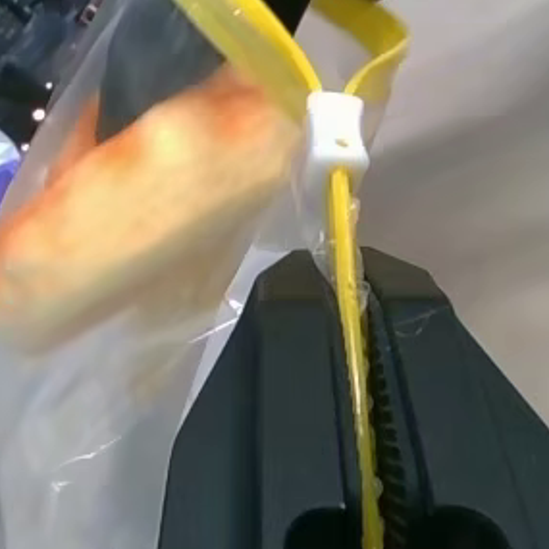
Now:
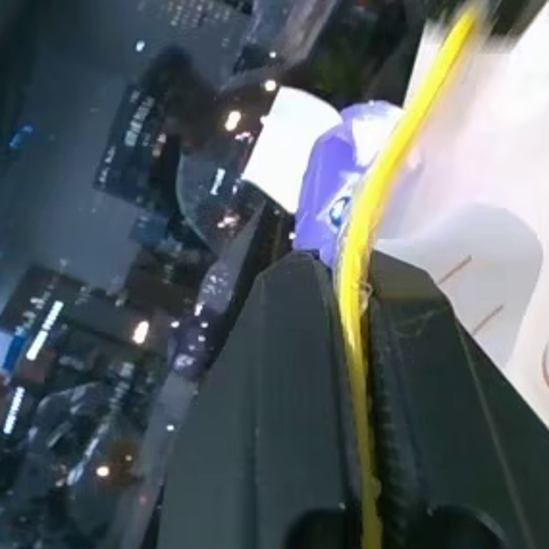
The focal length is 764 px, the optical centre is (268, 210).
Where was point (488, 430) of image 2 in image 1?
on the gripper
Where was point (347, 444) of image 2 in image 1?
on the gripper
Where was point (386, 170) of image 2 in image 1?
moved
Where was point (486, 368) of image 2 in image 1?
on the gripper
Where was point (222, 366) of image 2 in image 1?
on the gripper
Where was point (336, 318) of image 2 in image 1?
on the gripper
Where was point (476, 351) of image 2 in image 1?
on the gripper
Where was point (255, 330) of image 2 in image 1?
on the gripper
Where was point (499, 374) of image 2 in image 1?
on the gripper
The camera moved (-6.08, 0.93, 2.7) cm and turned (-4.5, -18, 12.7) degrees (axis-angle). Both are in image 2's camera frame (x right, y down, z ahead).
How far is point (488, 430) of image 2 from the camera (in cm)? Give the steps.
Match in image 1: it moves with the camera, so can't triangulate
Estimated depth ≈ 6.5 cm
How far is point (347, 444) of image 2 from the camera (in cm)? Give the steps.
Match in image 1: it moves with the camera, so can't triangulate
Estimated depth ≈ 6.3 cm
